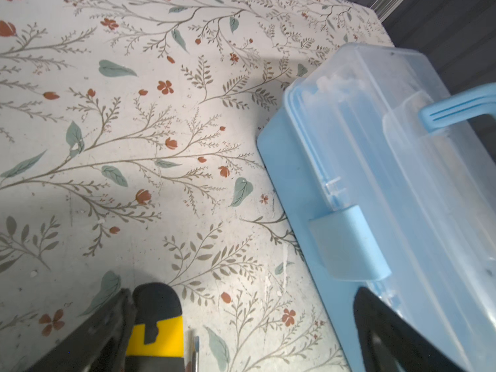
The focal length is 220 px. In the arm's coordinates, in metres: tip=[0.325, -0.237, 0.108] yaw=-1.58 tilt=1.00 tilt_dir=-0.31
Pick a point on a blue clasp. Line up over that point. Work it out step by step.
Blue clasp: at (348, 246)
Spot straight below the gripper: (189, 299)
Offset right in the image ≈ 0.095 m
Offset up in the image ≈ 0.031 m
Image right, in the arm's axes = (cos(yaw), sin(yaw)) = (cos(-1.58), sin(-1.58)) = (-0.009, -1.000)
Image up, in the arm's axes = (-sin(yaw), cos(yaw)) = (1.000, -0.009)
Move = offset right × image right + offset up × image up = 0.095 × (-0.009, -1.000) + 0.031 × (1.000, -0.009) = (0.030, -0.095) m
Target = tip + move = (0.325, -0.237) + (0.030, -0.095) = (0.355, -0.332) m
Distance to move = √(0.030² + (-0.095)²) = 0.100 m
Lined up to begin with (within 0.02 m)? 0.100 ≥ 0.02, so no
